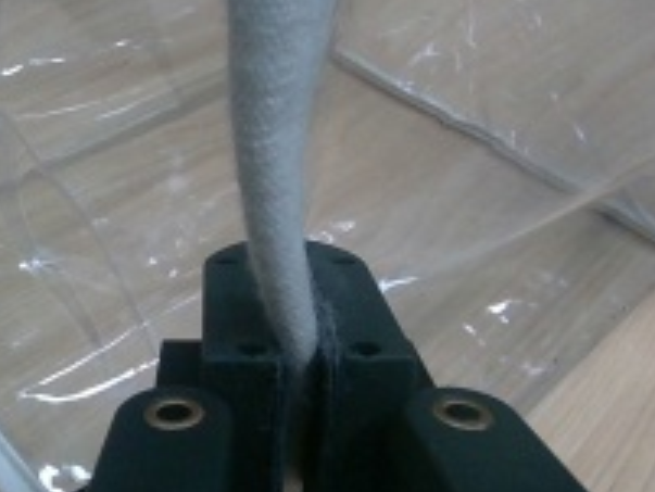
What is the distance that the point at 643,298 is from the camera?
27.5cm

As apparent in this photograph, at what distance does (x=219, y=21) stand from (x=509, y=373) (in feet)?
0.808

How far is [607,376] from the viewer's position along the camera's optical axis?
0.246m

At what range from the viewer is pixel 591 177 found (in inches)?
12.74

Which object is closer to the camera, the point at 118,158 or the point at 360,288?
the point at 360,288

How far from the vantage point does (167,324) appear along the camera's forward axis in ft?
0.767

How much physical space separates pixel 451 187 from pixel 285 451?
0.235 meters

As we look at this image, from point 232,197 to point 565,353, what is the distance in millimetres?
134

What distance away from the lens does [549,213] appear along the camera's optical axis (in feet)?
0.990

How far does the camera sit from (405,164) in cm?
31.4

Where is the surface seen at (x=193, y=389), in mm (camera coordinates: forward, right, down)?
(76, -15, 16)

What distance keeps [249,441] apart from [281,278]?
0.75 inches

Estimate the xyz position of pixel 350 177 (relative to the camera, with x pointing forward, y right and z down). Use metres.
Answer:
(0.303, 0.008, -0.028)

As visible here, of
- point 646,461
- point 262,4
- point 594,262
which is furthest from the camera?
point 594,262

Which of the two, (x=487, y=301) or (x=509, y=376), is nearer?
(x=509, y=376)

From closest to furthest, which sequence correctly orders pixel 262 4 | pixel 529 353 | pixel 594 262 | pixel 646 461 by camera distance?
pixel 262 4 < pixel 646 461 < pixel 529 353 < pixel 594 262

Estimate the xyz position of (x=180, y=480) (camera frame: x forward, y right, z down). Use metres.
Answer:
(0.062, -0.013, 0.021)

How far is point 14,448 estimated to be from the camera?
0.193 metres

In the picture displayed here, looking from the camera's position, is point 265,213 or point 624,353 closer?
point 265,213

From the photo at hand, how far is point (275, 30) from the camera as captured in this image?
0.225 ft

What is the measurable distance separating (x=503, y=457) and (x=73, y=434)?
16.3cm

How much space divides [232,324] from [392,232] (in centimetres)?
20.1

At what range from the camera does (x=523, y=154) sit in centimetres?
32.9
